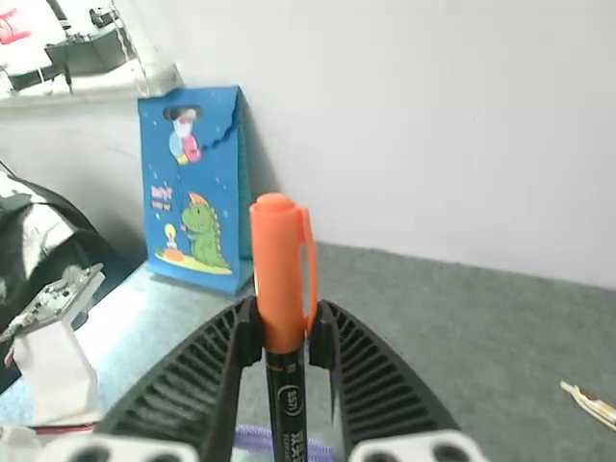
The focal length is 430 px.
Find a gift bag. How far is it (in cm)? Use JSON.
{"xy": [197, 188], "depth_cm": 60.0}
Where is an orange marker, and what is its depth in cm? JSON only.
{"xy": [281, 261], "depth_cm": 11.0}
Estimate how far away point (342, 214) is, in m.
0.596
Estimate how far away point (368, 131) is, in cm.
49.3
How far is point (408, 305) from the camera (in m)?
0.499
